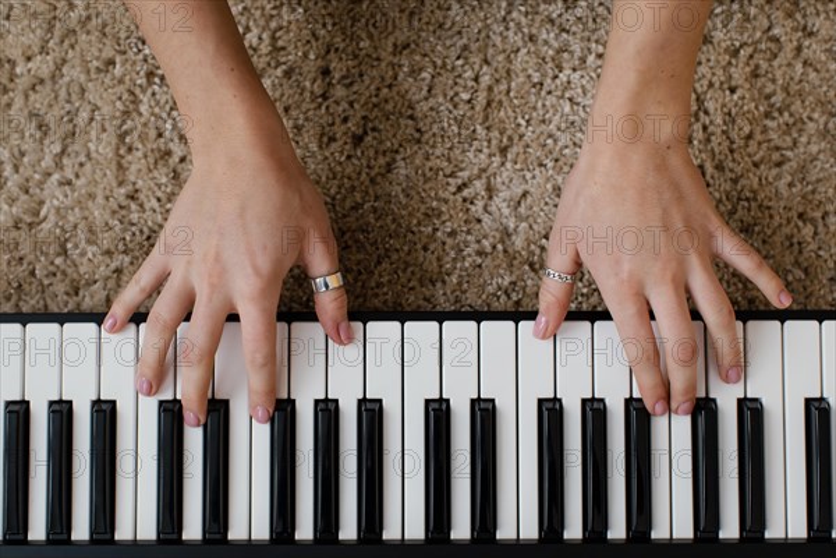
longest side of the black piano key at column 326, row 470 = 9 cm
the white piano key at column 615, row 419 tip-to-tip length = 13 cm
